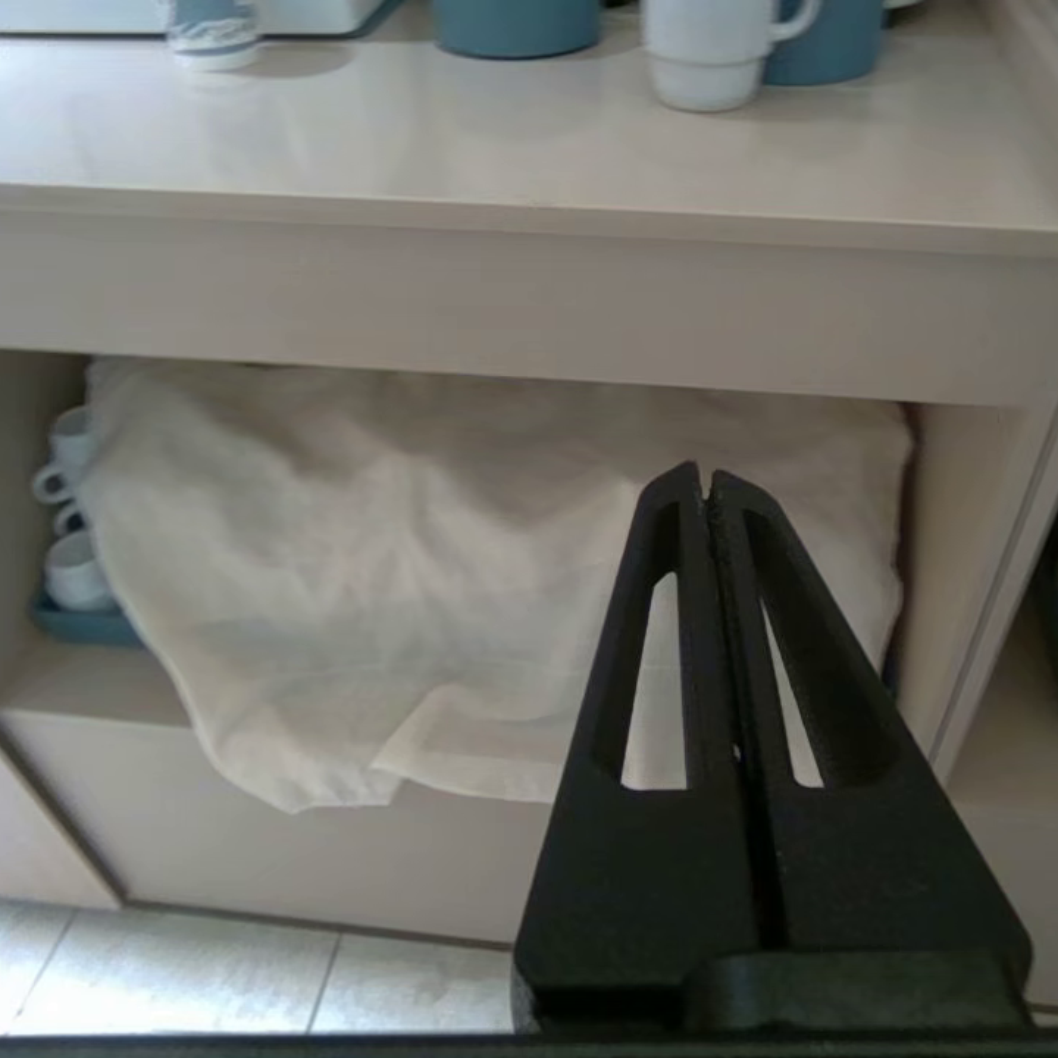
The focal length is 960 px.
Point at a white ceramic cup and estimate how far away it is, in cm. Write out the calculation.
Pixel: (75, 578)
Opposite edges: (60, 538), (86, 610)
Size in pixels = sqrt((86 - 60)**2 + (610 - 538)**2) = 77 px
Real size ~ 7.1 cm
Depth = focal length * real size / size in pixels = 960 * 7.1 / 77 = 88.5 cm
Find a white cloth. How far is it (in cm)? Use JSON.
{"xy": [363, 519], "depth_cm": 78.6}
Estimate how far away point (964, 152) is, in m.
0.510
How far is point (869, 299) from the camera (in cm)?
47.9
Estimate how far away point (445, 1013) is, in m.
1.027
